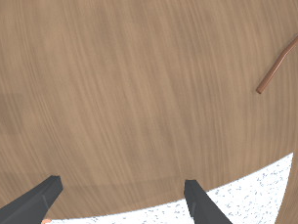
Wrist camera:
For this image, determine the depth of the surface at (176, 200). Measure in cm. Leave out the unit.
12.0

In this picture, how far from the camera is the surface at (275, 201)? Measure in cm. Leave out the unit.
13.4

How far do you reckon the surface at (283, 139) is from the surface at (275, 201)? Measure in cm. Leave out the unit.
7.9

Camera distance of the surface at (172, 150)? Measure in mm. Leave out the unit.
108

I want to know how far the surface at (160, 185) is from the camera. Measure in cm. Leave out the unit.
11.5

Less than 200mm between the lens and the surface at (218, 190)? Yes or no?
Yes

